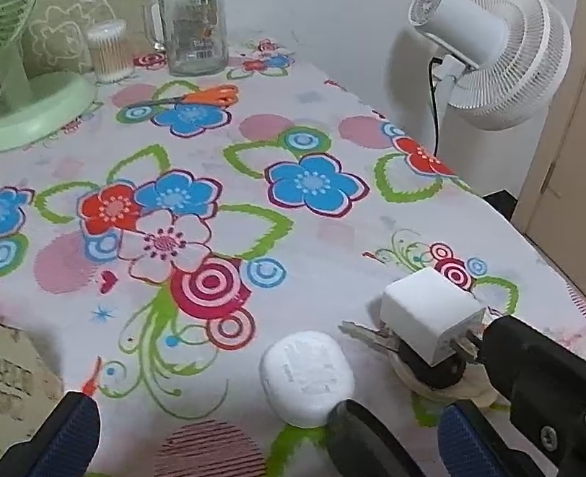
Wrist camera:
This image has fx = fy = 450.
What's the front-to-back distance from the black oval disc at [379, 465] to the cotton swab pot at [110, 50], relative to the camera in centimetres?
By about 33.8 cm.
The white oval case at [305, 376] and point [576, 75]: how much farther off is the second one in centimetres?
Close to 75.9 cm.
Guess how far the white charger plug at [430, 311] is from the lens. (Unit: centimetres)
About 22.3 cm from the camera.
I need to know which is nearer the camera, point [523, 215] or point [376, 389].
Pretty sure it's point [376, 389].
